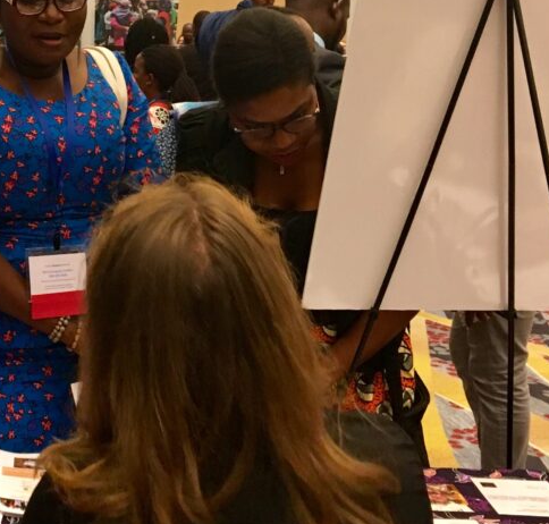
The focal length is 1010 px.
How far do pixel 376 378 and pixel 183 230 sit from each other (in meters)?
0.98

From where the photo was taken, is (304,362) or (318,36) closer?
(304,362)

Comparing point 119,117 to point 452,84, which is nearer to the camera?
point 452,84

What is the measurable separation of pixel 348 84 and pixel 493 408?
159cm

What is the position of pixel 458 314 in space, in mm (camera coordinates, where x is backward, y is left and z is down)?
(-2309, -408, 115)

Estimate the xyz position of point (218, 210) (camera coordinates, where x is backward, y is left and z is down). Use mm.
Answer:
(-882, 49, -45)

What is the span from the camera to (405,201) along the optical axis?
1.51 meters

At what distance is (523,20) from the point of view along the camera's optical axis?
4.70 feet

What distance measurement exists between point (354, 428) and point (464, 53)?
26.2 inches

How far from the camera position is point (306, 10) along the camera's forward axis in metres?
3.16

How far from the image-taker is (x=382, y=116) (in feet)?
4.75

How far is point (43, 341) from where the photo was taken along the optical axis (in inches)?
67.0

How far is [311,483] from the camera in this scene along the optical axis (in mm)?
886

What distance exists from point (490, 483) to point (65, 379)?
72cm

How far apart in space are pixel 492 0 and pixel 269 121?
0.38 metres

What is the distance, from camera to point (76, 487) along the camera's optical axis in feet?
2.87

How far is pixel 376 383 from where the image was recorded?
179cm

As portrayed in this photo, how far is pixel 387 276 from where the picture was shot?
153 cm

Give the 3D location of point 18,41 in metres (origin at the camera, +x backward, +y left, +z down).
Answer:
(-1.60, 0.42, -0.36)

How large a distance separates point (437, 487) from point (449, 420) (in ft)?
7.82

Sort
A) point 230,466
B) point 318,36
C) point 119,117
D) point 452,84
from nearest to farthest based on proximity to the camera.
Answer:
point 230,466 → point 452,84 → point 119,117 → point 318,36

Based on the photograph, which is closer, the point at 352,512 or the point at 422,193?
the point at 352,512

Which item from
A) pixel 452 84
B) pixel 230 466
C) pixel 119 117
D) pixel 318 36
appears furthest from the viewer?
pixel 318 36
